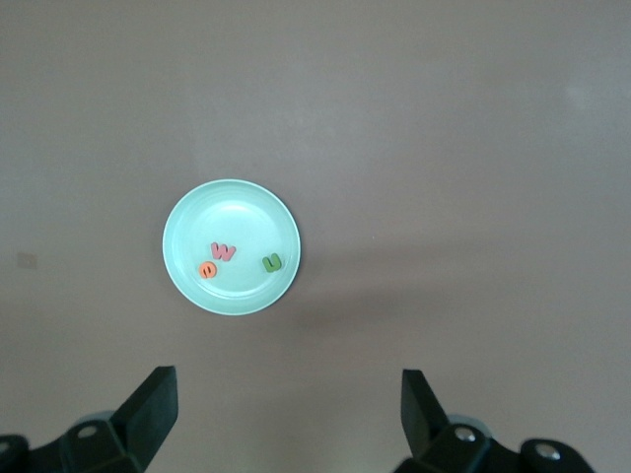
range to the blue plate:
56.6 cm
estimated width of the blue plate:
19.7 cm
